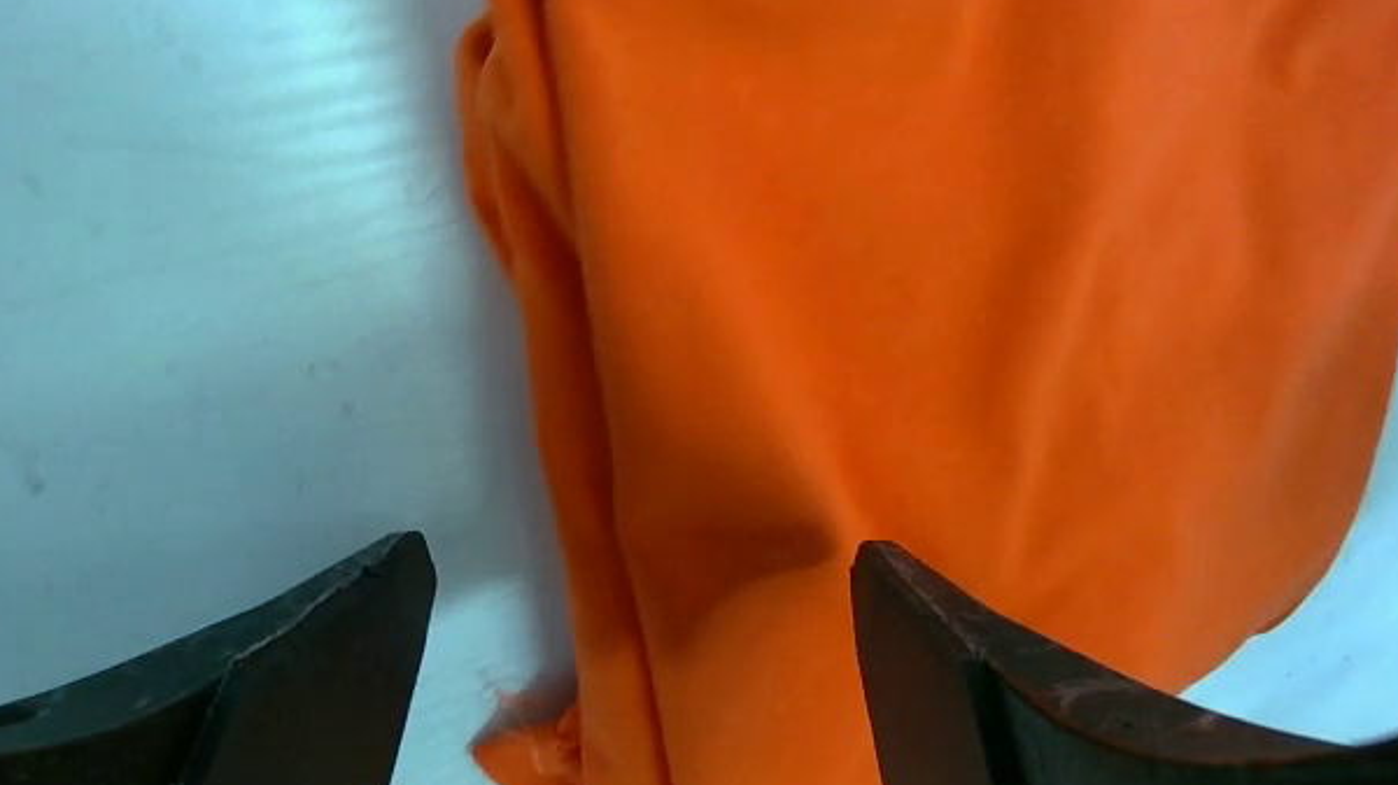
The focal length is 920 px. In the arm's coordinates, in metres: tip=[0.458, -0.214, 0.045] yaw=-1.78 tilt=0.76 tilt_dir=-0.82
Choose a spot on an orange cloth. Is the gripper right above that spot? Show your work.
Orange cloth: at (958, 224)
Spot straight below the gripper: (624, 549)
Gap right in the image: about 0.071 m
Gap up in the image: about 0.052 m
Image right, in the arm's axes = (cos(yaw), sin(yaw)) = (cos(-1.78), sin(-1.78)) = (-0.208, -0.978)
Image up, in the arm's axes = (-sin(yaw), cos(yaw)) = (0.978, -0.208)
Move = gap right * image right + gap up * image up = 0.071 * (-0.208, -0.978) + 0.052 * (0.978, -0.208) = (0.036, -0.080) m
New position = tip + move = (0.458, -0.214) + (0.036, -0.080) = (0.494, -0.294) m
Distance to move = sqrt(0.036^2 + (-0.080)^2) = 0.088 m
Lined up (within 0.02 m)? 0.088 >= 0.02, so no
